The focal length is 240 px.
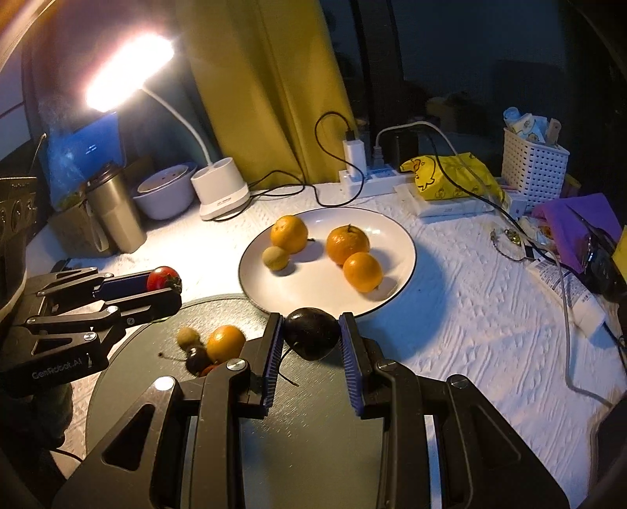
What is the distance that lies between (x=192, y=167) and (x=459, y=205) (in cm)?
48.8

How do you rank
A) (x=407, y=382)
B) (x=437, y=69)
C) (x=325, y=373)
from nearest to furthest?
(x=407, y=382)
(x=325, y=373)
(x=437, y=69)

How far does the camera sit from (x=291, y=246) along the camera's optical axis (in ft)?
0.86

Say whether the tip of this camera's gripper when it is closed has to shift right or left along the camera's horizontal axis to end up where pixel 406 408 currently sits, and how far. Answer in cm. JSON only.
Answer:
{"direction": "right", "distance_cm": 2.6}

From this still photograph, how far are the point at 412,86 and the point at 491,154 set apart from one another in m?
0.28

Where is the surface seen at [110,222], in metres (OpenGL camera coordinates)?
(-0.355, 0.060, -0.318)

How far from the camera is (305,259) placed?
0.881 ft

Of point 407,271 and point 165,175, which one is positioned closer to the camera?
point 407,271

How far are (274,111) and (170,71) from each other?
0.21 metres

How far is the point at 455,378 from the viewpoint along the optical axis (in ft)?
0.21

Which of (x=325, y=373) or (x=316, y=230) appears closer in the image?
(x=325, y=373)

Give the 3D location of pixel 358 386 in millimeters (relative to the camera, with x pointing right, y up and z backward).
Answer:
(16, -43, -71)

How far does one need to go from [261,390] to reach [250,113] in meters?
0.41

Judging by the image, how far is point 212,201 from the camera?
428 mm

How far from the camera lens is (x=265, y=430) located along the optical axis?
138mm

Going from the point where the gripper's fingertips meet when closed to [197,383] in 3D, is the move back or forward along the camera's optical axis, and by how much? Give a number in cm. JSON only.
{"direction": "back", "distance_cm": 6.1}

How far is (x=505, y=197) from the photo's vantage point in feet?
0.85

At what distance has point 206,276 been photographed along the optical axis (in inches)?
11.26

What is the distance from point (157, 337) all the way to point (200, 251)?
5.95 inches

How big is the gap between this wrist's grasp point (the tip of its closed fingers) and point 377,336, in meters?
0.09

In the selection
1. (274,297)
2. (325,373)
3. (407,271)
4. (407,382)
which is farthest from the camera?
(274,297)

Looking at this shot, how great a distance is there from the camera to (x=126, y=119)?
379 mm

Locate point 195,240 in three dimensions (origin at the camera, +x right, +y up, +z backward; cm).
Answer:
(-18.5, 2.5, -36.0)

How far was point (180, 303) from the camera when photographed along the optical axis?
139 mm

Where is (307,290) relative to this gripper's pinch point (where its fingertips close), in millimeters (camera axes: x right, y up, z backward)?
(-4, 3, -103)

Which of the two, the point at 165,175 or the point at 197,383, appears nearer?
the point at 197,383

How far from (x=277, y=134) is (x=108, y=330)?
38.5cm
